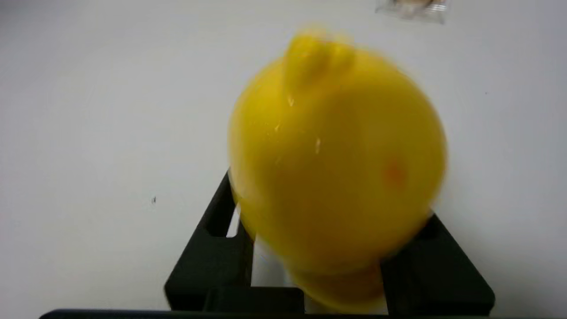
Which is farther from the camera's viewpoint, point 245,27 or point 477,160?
point 245,27

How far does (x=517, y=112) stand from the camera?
222 mm

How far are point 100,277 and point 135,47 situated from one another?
19.2 cm

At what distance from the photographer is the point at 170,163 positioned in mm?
199

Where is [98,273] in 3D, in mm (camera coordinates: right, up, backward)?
(-107, -63, -164)

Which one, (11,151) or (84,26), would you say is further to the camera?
(84,26)

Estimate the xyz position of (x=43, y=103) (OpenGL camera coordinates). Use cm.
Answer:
(-18.8, 4.7, -22.2)

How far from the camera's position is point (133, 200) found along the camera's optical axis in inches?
7.31

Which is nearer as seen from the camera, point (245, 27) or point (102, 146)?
point (102, 146)

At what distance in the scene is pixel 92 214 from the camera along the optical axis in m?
0.181

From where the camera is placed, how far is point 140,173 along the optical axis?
7.69 inches

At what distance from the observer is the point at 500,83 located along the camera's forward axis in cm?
23.7

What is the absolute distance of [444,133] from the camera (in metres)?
0.205

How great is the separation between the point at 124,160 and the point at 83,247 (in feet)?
0.200

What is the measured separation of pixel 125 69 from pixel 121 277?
0.551 ft

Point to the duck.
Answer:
(337, 168)

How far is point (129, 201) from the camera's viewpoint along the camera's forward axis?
0.185 meters

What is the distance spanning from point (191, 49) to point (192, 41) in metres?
0.010
